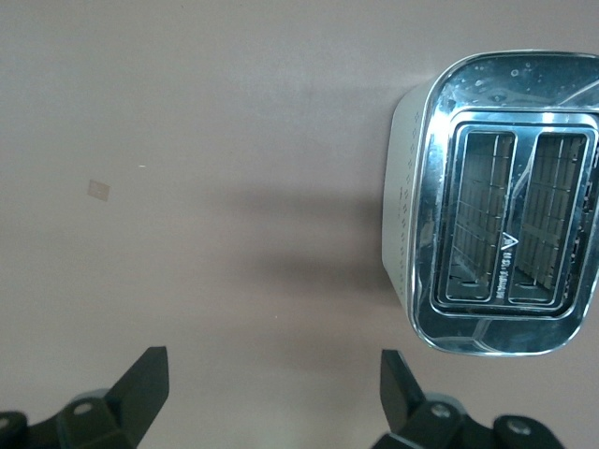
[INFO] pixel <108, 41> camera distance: 450mm
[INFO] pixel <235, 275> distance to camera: 510mm
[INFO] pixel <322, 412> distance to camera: 553mm
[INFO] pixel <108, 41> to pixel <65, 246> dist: 287mm
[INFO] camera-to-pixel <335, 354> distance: 528mm
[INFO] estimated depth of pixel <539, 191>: 330mm
